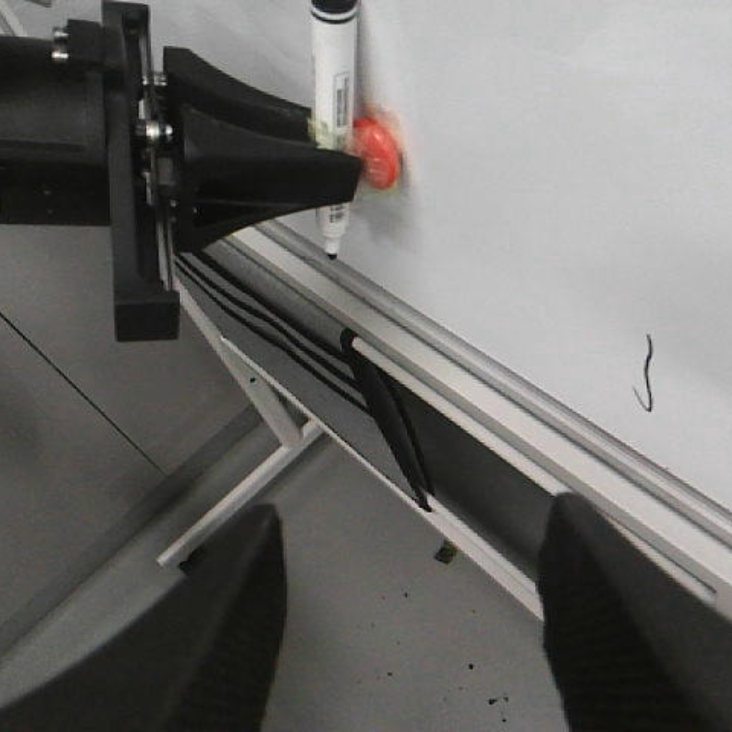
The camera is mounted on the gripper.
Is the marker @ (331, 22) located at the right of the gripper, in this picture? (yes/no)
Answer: no
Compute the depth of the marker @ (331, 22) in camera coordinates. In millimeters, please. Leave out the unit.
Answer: 251
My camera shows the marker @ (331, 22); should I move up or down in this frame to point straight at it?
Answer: up
